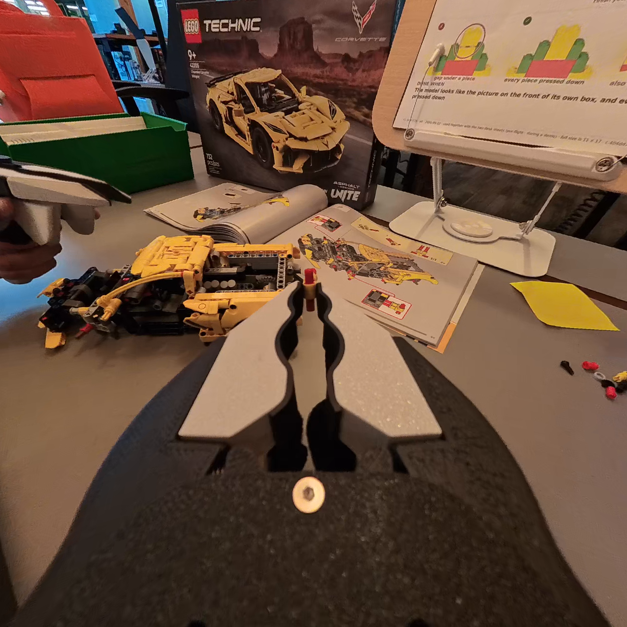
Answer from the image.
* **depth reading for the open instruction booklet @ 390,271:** 13.6 in
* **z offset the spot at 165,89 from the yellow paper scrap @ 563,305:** 24.5 in
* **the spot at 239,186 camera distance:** 22.0 in
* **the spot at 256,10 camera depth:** 15.4 in
